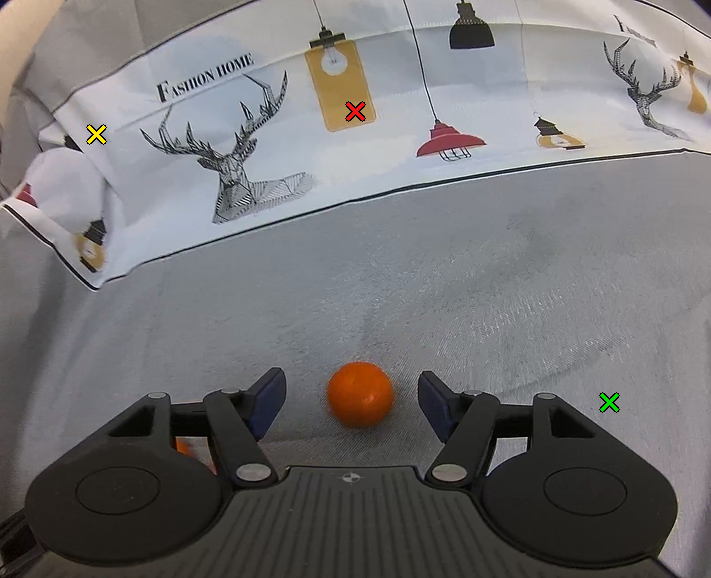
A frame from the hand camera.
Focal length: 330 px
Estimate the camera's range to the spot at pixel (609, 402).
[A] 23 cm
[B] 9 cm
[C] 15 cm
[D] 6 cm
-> C
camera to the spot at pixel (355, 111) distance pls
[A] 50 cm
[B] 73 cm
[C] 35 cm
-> C
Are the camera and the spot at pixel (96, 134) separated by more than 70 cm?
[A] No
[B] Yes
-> A
